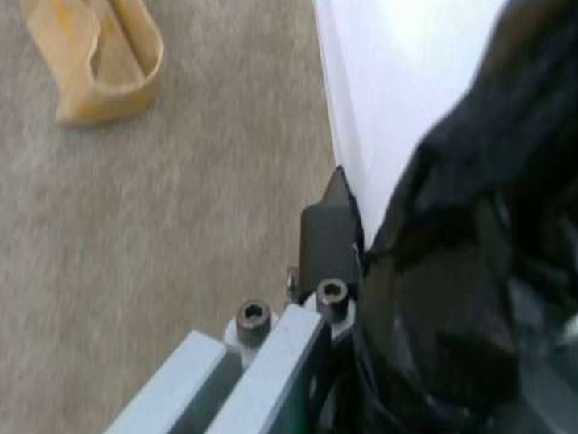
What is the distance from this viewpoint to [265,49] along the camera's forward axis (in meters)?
0.490

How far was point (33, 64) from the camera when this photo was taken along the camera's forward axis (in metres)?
0.408

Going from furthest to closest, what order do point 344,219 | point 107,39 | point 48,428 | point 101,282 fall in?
point 107,39
point 101,282
point 48,428
point 344,219

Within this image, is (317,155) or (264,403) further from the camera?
(317,155)

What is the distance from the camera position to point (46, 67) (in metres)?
0.410

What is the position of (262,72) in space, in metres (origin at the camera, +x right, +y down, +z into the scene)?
(-0.032, -0.133, 0.480)

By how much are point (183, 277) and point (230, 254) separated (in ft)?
0.160

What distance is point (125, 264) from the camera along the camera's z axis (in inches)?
15.11

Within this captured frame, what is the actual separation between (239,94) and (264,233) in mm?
130

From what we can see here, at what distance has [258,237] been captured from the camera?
16.78 inches

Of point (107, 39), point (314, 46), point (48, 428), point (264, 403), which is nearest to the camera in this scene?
point (264, 403)

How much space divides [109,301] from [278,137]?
0.717 feet

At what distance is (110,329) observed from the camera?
36.6 centimetres

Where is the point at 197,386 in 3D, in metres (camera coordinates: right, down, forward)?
(-0.017, 0.023, 0.074)

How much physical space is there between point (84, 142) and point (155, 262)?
116 millimetres

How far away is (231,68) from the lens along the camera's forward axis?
47.0 cm

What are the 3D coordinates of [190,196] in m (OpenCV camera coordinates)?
(-0.102, -0.017, 0.417)

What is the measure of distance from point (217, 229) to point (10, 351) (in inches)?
7.39

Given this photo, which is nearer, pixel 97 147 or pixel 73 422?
pixel 73 422

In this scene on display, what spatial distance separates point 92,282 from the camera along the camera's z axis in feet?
1.221

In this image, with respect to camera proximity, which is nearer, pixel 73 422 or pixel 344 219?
pixel 344 219

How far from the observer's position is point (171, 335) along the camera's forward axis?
0.379 m

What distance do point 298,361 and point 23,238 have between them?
0.374 m
